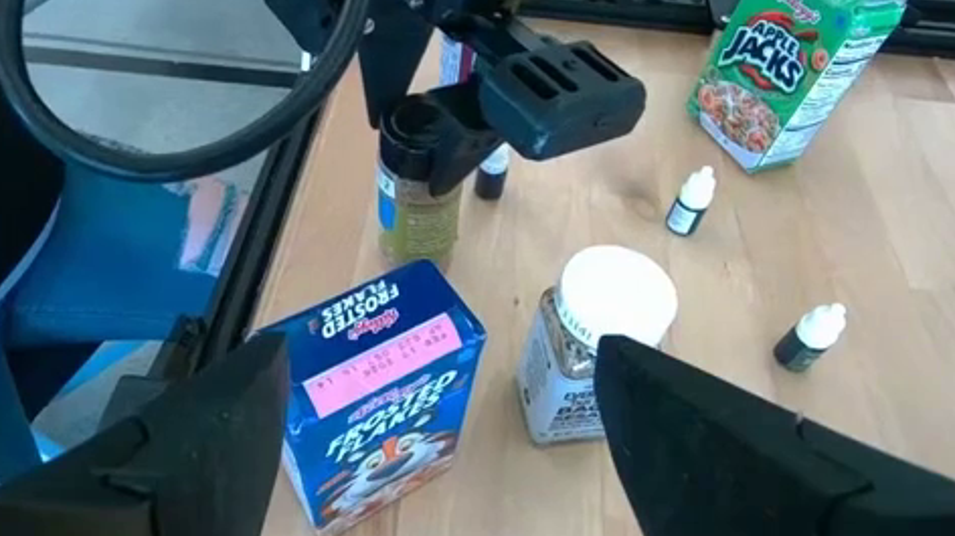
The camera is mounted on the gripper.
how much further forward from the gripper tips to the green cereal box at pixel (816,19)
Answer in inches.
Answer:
11.8 inches
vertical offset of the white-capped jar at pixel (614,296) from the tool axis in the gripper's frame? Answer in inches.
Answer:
down by 1.9 inches
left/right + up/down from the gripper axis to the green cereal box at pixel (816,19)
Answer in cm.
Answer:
right by 23.4 centimetres, up by 5.0 centimetres
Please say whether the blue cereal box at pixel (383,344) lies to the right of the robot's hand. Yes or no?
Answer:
no
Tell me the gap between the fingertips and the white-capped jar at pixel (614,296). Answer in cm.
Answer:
16.3 centimetres
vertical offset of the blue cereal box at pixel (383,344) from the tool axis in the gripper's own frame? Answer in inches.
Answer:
down by 1.9 inches
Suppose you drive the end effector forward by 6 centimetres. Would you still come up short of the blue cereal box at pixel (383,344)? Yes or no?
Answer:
yes
